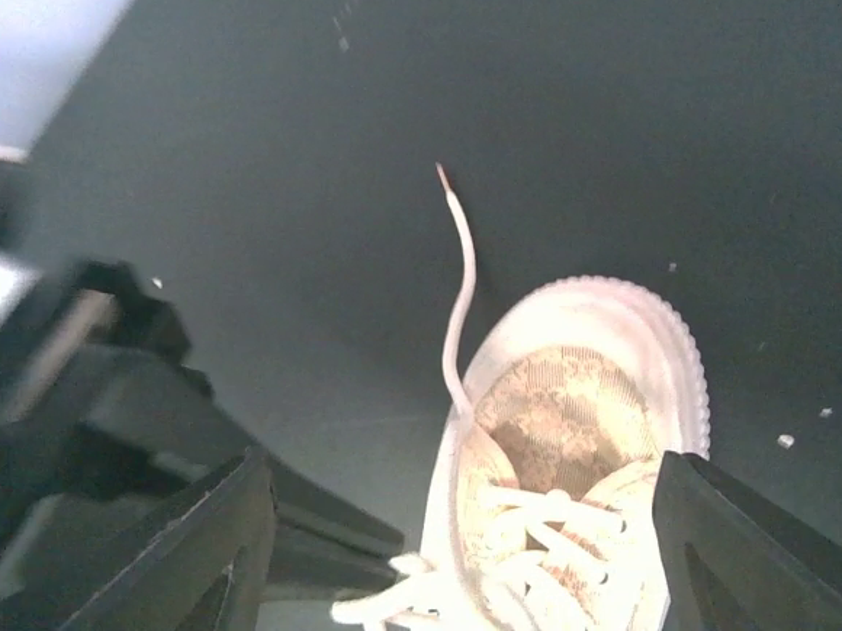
Q: lateral offset of the shoe near x=571, y=414 from the end effector's fingertips. Give it in cm. A rough figure will do. Tell me briefly. Answer: About 4 centimetres to the right, I think.
How far in front of the end effector tip, along its axis, is the shoe near x=571, y=414 (cm)? A rough figure will do. Tell me briefly. Answer: 9 centimetres in the pointing direction.
